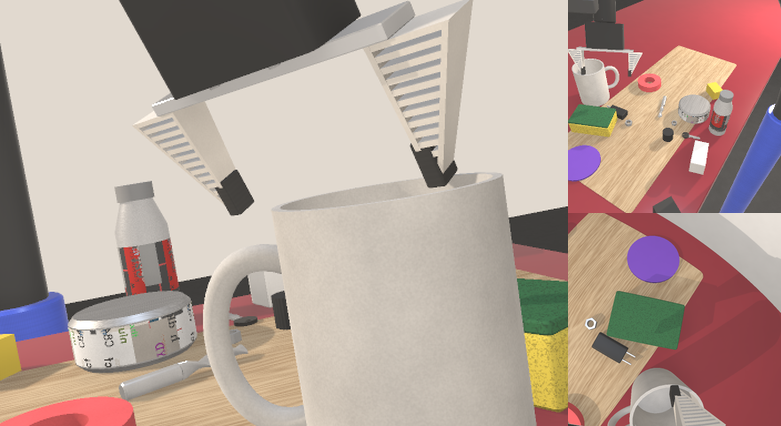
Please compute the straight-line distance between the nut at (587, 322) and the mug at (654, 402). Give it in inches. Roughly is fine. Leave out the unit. 6
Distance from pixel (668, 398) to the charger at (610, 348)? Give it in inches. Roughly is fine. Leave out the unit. 5
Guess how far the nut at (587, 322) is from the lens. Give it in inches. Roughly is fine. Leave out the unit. 10
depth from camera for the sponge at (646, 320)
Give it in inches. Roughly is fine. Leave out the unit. 9
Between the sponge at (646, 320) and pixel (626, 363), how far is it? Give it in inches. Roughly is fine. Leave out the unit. 3
